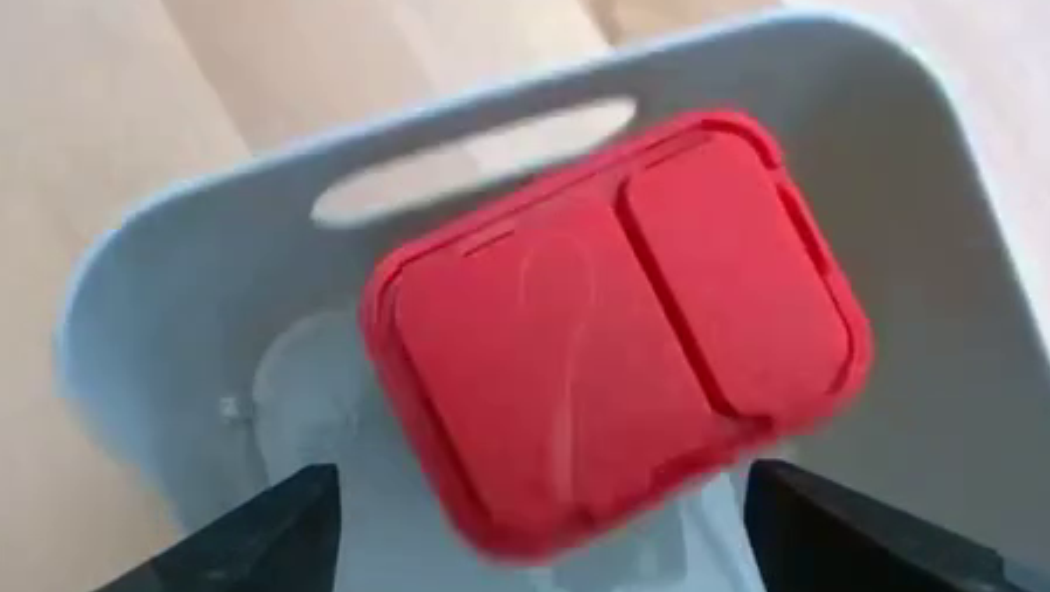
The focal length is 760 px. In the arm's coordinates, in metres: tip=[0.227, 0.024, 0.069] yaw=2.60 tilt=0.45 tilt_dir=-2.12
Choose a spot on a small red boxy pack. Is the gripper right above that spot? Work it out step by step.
Small red boxy pack: at (613, 331)
Where the gripper would land: (547, 494)
Error right in the image ≈ 0.009 m
Error up in the image ≈ 0.023 m
Image right, in the arm's axes = (cos(yaw), sin(yaw)) = (cos(2.60), sin(2.60)) = (-0.857, 0.516)
Image up, in the arm's axes = (-sin(yaw), cos(yaw)) = (-0.516, -0.857)
Move = error right × image right + error up × image up = 0.009 × (-0.857, 0.516) + 0.023 × (-0.516, -0.857) = (-0.020, -0.015) m
New position = tip + move = (0.227, 0.024) + (-0.020, -0.015) = (0.207, 0.009) m
Distance to move = √((-0.020)² + (-0.015)²) = 0.025 m
Lined up (within 0.02 m)? 0.025 ≥ 0.02, so no
